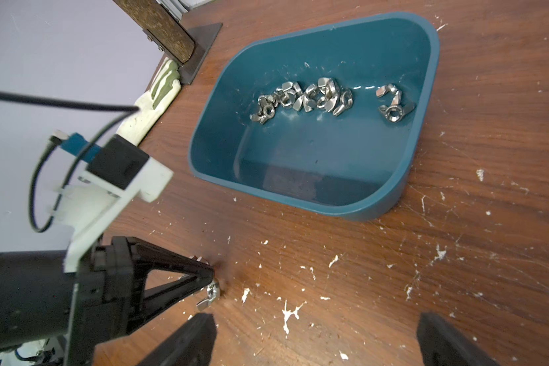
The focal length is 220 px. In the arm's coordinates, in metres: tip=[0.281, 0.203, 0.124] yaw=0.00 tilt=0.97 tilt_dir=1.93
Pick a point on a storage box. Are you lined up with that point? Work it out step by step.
Storage box: at (357, 209)
Going straight down, the gripper lands at: (368, 318)
Error right in the image ~ 0.015 m, ignoring height (the point only appears left of the landing spot because of the viewpoint)
Error up in the image ~ 0.062 m
Image right, in the arm's axes = (cos(yaw), sin(yaw)) = (cos(0.00), sin(0.00)) = (1.000, 0.000)
Image up, in the arm's axes = (-sin(yaw), cos(yaw)) = (0.000, 1.000)
Move = error right * image right + error up * image up = 0.015 * (1.000, 0.000) + 0.062 * (0.000, 1.000) = (0.015, 0.062) m
Goal = tip + move = (0.281, 0.203) + (0.015, 0.062) = (0.296, 0.265) m
Distance to move = sqrt(0.015**2 + 0.062**2) = 0.064 m
Lined up (within 0.02 m)? 0.064 >= 0.02, so no
